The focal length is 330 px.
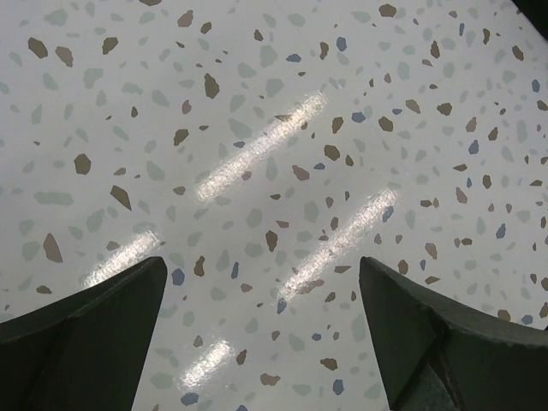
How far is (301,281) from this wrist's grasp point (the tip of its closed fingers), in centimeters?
19.7

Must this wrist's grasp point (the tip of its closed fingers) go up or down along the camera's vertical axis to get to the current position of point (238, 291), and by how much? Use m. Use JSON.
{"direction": "down", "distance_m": 0.056}

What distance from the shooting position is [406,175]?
36.4cm

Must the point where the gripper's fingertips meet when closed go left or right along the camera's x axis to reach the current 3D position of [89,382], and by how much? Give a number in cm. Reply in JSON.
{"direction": "left", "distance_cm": 4.2}

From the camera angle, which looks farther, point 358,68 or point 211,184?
point 358,68

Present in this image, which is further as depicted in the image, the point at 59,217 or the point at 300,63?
the point at 300,63

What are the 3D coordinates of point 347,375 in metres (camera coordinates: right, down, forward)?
(0.070, 0.172, 0.341)

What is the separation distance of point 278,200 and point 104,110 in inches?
7.24

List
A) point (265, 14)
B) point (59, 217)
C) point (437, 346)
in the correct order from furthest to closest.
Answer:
point (265, 14) → point (59, 217) → point (437, 346)

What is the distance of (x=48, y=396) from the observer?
7.2 cm

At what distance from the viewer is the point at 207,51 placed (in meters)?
0.329

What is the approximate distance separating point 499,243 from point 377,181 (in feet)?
0.553

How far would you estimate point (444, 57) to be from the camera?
0.381m

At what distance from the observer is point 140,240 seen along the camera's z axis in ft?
1.014

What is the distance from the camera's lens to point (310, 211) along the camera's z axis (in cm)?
34.1

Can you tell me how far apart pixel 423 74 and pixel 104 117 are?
0.340 meters

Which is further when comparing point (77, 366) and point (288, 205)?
point (288, 205)

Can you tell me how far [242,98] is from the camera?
333 mm

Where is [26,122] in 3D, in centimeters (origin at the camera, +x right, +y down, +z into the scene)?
(-22.7, -7.6, 29.5)

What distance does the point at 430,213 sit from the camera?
1.206 ft

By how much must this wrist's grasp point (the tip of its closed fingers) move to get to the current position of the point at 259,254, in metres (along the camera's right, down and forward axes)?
(-0.012, 0.021, 0.181)

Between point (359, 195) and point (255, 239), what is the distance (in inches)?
4.66

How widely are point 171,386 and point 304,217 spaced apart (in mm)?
203

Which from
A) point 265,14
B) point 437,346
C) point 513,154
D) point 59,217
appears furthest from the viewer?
point 513,154

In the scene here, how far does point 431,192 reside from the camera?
36.9 centimetres

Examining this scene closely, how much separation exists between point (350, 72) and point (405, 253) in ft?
0.670

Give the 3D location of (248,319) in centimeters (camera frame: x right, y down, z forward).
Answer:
(-3.0, 10.9, 32.4)
